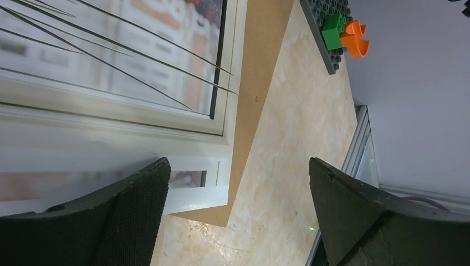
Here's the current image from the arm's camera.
Operator: Left or right of the gripper: the brown backing board located at column 268, row 12?
Robot: Right.
Operator: Tell me the distance from the camera to the brown backing board located at column 268, row 12. Measure in cm.
Robot: Approx. 23.7 cm.
